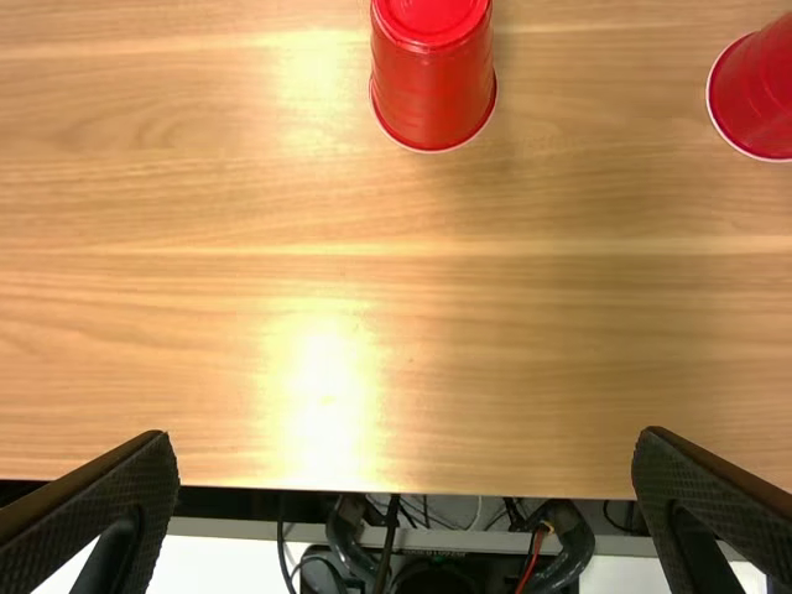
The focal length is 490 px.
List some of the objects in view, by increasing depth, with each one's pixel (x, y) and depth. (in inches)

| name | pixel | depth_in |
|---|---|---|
| red plastic cup | [433, 88] | 11.1 |
| red plastic cup | [749, 90] | 12.2 |

